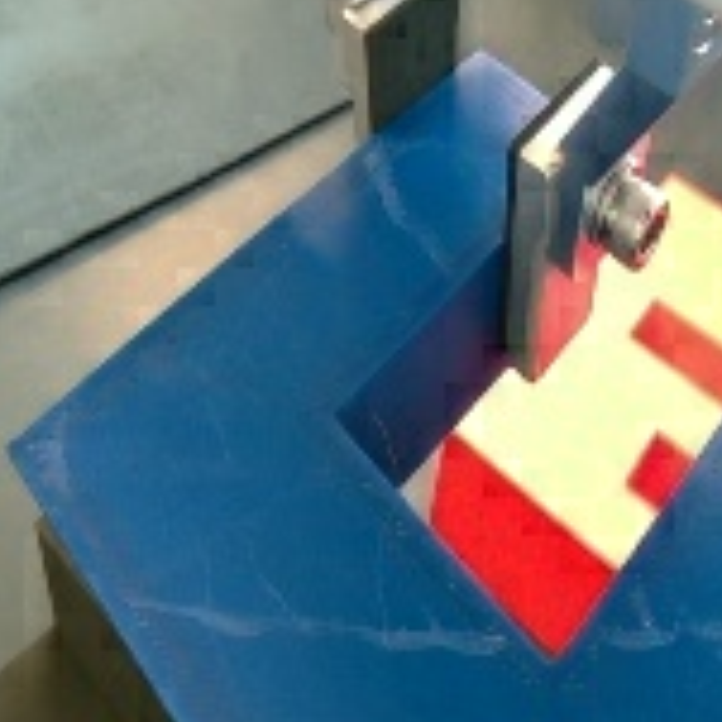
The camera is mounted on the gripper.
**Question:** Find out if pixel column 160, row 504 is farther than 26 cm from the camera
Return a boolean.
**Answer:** False

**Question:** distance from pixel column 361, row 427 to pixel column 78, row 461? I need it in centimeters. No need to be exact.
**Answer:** 4 cm

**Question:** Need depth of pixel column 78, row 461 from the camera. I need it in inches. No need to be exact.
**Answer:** 5 in

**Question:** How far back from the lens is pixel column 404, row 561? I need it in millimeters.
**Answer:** 102 mm

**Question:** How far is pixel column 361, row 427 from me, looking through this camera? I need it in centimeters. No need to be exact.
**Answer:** 12 cm

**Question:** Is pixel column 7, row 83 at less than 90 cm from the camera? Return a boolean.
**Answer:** True

